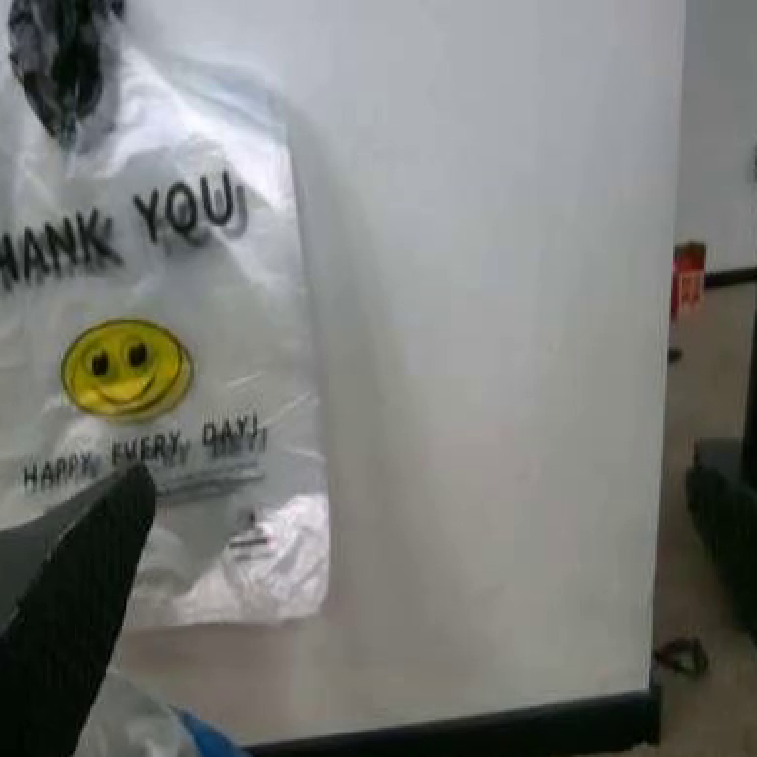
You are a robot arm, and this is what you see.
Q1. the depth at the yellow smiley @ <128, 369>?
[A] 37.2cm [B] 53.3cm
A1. [B] 53.3cm

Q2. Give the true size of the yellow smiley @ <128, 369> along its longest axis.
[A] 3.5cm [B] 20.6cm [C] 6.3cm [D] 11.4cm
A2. [D] 11.4cm

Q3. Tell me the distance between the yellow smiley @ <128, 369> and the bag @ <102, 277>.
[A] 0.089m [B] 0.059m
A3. [B] 0.059m

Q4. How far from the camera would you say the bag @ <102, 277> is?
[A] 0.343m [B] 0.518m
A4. [B] 0.518m

